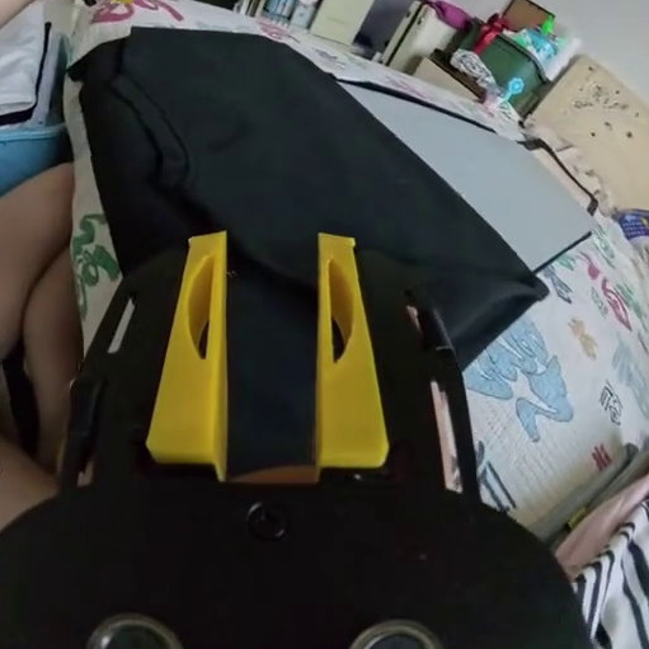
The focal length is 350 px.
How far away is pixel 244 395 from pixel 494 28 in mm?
3438

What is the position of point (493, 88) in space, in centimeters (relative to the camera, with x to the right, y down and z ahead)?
(137.4, -170.3, 219.5)

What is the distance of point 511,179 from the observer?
987 mm

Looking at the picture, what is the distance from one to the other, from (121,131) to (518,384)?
59.6 cm

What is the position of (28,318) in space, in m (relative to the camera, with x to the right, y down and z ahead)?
(-0.572, 0.015, 0.548)

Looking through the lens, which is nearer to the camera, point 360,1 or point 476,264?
point 476,264

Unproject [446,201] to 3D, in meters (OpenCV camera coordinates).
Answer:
(0.203, -0.191, 0.544)

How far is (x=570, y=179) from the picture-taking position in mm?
1972

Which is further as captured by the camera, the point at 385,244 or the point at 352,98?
the point at 352,98

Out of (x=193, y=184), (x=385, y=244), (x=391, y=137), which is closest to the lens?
(x=193, y=184)

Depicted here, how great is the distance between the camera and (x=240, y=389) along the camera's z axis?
258 mm

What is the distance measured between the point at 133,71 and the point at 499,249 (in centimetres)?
62.1

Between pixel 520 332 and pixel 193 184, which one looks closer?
pixel 193 184

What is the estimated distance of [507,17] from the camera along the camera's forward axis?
7.808ft

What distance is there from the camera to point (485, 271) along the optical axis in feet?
1.551

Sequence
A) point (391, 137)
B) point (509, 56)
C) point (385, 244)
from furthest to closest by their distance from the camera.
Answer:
point (509, 56) > point (391, 137) > point (385, 244)

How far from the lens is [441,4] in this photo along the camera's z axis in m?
2.289

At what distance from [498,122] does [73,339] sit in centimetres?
242.1

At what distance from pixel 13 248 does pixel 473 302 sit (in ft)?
2.571

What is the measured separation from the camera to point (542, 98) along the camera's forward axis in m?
2.451

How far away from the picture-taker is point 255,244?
322mm

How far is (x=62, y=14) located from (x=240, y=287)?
325.4cm

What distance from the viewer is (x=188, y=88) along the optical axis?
40.6 centimetres
